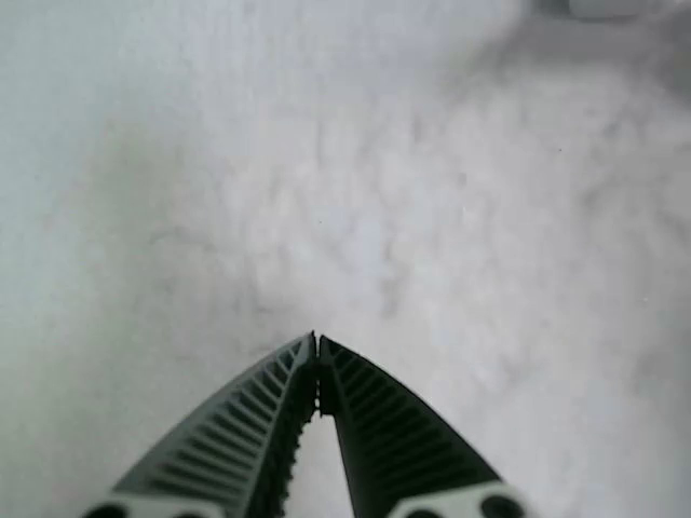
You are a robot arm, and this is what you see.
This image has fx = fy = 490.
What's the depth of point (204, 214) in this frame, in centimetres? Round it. Roughly 18 cm from the viewpoint.
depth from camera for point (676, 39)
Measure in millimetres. 147 mm, roughly.
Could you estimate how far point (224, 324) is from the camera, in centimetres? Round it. Estimated at 17 cm.
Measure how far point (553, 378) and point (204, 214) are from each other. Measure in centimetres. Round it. The distance is about 13 cm.
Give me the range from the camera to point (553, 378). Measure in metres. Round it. It's roughly 0.15 m from the lens.
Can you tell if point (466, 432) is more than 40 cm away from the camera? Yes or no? No
